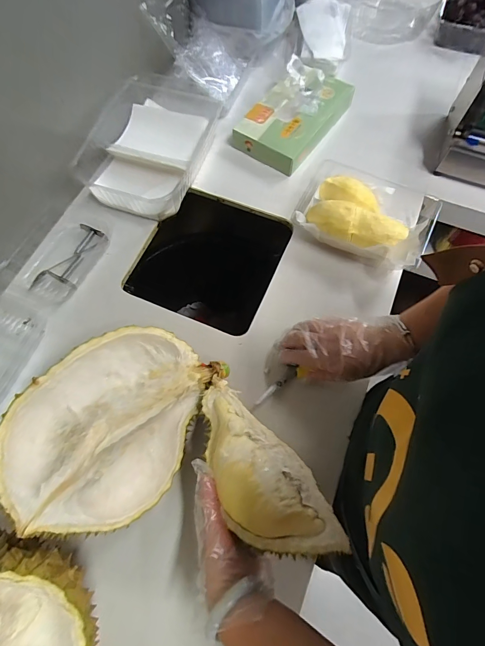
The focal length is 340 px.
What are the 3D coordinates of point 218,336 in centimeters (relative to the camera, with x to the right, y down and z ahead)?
(-3.8, 2.2, 54.1)

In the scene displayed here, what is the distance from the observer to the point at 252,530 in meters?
0.358

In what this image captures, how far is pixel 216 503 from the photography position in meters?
0.372

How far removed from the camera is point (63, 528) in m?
0.338

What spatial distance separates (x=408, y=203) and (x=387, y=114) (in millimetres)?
261

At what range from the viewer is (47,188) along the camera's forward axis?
0.615m

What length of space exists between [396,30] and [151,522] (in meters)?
1.159

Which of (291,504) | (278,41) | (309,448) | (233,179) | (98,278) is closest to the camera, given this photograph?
(291,504)

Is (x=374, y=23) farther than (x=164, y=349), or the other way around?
(x=374, y=23)

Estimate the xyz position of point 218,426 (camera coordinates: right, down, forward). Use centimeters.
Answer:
(-3.0, 12.8, 41.8)

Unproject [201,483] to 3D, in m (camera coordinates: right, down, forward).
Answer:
(-0.046, 0.178, 0.375)

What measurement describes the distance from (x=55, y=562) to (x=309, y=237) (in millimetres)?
564

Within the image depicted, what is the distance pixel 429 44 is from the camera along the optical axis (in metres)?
0.798

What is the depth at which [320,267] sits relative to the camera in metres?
0.587

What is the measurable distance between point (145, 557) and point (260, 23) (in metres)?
1.007

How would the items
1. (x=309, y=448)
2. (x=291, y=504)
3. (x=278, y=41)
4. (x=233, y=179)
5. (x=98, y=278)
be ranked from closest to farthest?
1. (x=291, y=504)
2. (x=309, y=448)
3. (x=98, y=278)
4. (x=233, y=179)
5. (x=278, y=41)

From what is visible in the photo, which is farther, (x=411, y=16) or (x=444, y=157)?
(x=411, y=16)

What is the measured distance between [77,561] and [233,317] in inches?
29.70

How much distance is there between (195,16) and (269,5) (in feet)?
0.559

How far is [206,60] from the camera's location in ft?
2.256

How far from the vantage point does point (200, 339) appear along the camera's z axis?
0.539 m

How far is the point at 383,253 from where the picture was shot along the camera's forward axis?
0.544 m

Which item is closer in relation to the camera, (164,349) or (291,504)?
(291,504)
